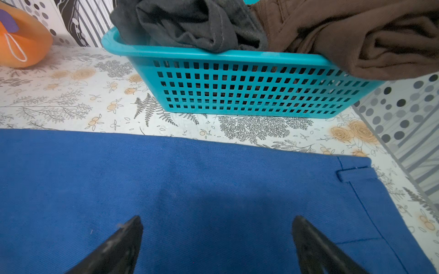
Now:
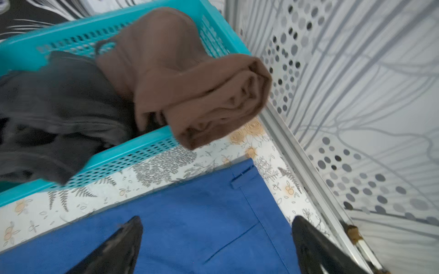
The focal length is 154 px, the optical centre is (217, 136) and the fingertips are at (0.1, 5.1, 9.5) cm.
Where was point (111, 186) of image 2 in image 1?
[193, 124]
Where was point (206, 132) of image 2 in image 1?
[374, 63]
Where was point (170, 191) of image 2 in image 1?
[257, 150]
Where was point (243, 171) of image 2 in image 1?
[357, 167]
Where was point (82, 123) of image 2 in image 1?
[244, 10]
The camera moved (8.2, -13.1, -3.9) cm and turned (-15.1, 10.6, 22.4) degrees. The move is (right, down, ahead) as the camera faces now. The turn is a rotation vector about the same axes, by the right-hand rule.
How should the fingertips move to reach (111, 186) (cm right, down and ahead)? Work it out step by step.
Same point in image 1: (193, 124)
Lens distortion: small
With the camera's turn undone = (193, 124) rotated by (15.1, -10.6, -22.4) degrees = (150, 98)
Parallax in y = 98 - 186 = -88 px
Pixels from centre = 98 - 136 = -38 px
Depth = (focal length · move down - pixels from centre · move ahead) / parallax = (154 · (-13.1) - (-38) · (-3.9)) / (-88) = (-2017.4 - 148.2) / (-88) = -2165.6 / (-88) = 24.6 cm
Right of the camera ≈ -16.8 cm
Down from the camera ≈ 7.5 cm
From the fingertips = (right, down, depth) - fingertips = (-16.8, 7.5, 24.6) - (0.1, 5.1, 9.5) = (-16.9, 2.4, 15.1) cm
Between the fingers? no
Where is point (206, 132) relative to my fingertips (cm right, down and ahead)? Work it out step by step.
Same point in image 1: (374, 63)
Lens distortion: small
With the camera's turn undone = (374, 63) rotated by (15.1, -10.6, -22.4) degrees = (304, -35)
Parallax in y = -35 - 132 = -167 px
Pixels from centre = -35 - 136 = -171 px
Depth = (focal length · move down - pixels from centre · move ahead) / parallax = (154 · (-13.1) - (-171) · (-3.9)) / (-167) = (-2017.4 - 666.9) / (-167) = -2684.3 / (-167) = 16.1 cm
Right of the camera = (x - centre x) · depth / focal length = (206 - 217) · 16.1 / 154 = -1.2 cm
Down from the camera = (y - centre y) · depth / focal length = (132 - 136) · 16.1 / 154 = -0.4 cm
From the fingertips = (right, down, depth) - fingertips = (-1.2, -0.4, 16.1) - (0.1, 5.1, 9.5) = (-1.3, -5.5, 6.6) cm
Between the fingers? no
